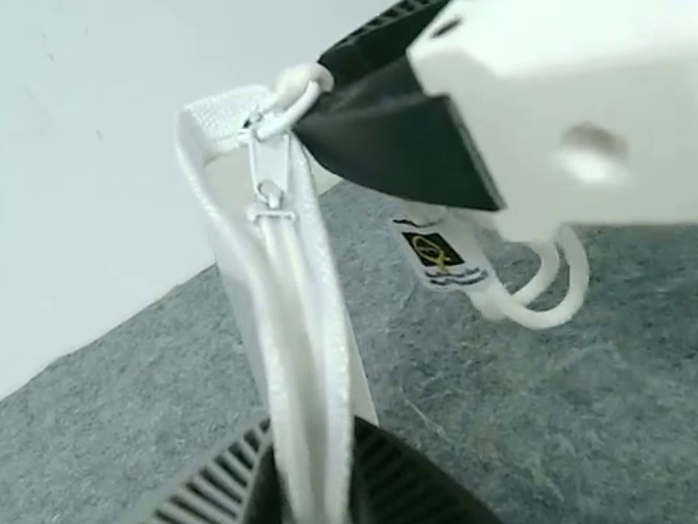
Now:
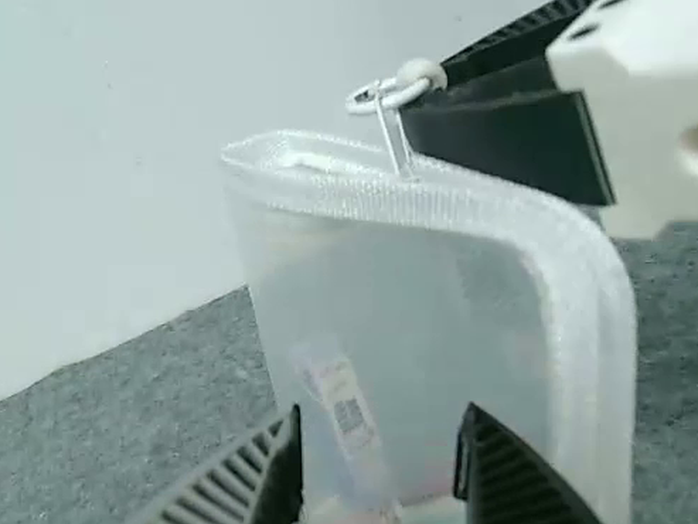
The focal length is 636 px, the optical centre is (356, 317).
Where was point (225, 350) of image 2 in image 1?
[220, 325]
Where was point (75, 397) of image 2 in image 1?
[74, 390]
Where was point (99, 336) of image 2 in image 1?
[90, 323]
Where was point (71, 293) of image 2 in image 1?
[52, 283]
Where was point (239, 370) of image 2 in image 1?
[236, 344]
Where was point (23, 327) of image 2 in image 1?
[9, 324]
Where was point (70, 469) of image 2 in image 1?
[78, 466]
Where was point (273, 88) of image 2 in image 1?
[231, 34]
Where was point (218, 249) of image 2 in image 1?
[199, 217]
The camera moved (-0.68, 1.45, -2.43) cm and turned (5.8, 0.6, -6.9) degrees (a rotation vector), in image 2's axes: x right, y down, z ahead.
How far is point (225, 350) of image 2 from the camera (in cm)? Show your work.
Match in image 1: (220, 325)
Lens distortion: small
With the camera's turn undone = (220, 325) rotated by (-5.8, -0.6, 6.9) degrees = (208, 373)
Disparity in y = 373 - 350 = 23 px
Pixels from centre = 373 - 317 = 56 px
Depth = (focal length × move down - pixels from centre × move ahead) / disparity = (636 × 1.45 - 56 × (-2.43)) / 23 = (922.2 - (-136.08)) / 23 = 1058.28 / 23 = 46.0 cm
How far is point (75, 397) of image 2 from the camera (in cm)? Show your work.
Match in image 1: (74, 390)
Lens distortion: small
With the camera's turn undone = (74, 390) rotated by (-5.8, -0.6, 6.9) degrees = (51, 421)
Disparity in x = 51 - 75 = -24 px
Pixels from centre = 51 - 356 = -305 px
Depth = (focal length × move right - pixels from centre × move ahead) / disparity = (636 × (-0.68) - (-305) × (-2.43)) / (-24) = (-432.48 - 741.15) / (-24) = -1173.63 / (-24) = 48.9 cm
